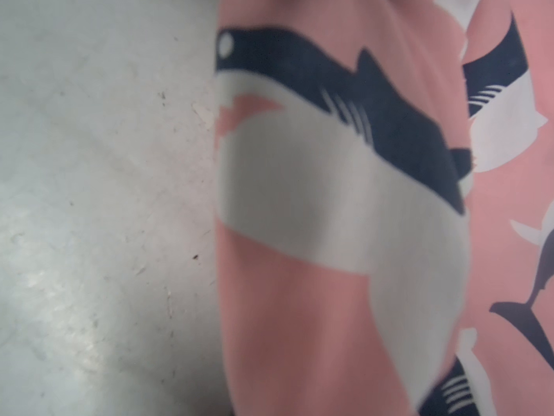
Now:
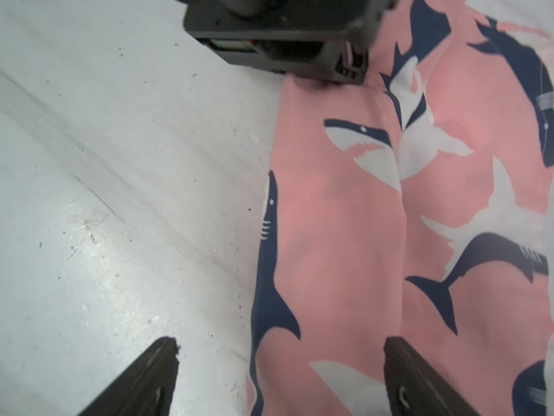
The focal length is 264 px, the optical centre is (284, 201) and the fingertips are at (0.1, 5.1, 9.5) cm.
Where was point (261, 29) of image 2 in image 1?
out of view
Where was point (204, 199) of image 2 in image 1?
[94, 242]
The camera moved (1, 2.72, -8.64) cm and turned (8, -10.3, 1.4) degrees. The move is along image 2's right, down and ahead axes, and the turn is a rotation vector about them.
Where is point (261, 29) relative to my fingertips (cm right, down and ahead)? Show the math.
Same point in image 1: out of view, so can't triangulate
Depth: about 10.3 cm
Right of the camera: about -0.9 cm
Down from the camera: about -6.3 cm
From the fingertips = (right, down, depth) - fingertips = (-0.9, -6.3, 10.3) - (0.1, 5.1, 9.5) = (-1.0, -11.4, 0.8) cm
Would closing now pinch that exact spot? no
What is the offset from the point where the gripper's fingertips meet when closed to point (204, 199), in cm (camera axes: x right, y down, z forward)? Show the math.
Same point in image 1: (94, 242)
Lens distortion: small
Without the rotation = (94, 242) rotated by (-8, 10.3, -1.4) degrees = (155, 278)
Shift in y = 278 - 199 = 79 px
Pixels from centre = 278 - 201 = 77 px
Depth = (focal length * move down - pixels from centre * move ahead) / shift = (264 * 2.72 - 77 * (-8.64)) / 79 = (718.08 - (-665.28)) / 79 = 1383.36 / 79 = 17.5 cm
Right of the camera = (x - centre x) * depth / focal length = (204 - 284) * 17.5 / 264 = -5.3 cm
Down from the camera = (y - centre y) * depth / focal length = (199 - 201) * 17.5 / 264 = -0.1 cm
From the fingertips = (right, down, depth) - fingertips = (-5.3, -0.1, 17.5) - (0.1, 5.1, 9.5) = (-5.4, -5.2, 8.0) cm
Would closing now pinch that exact spot? no
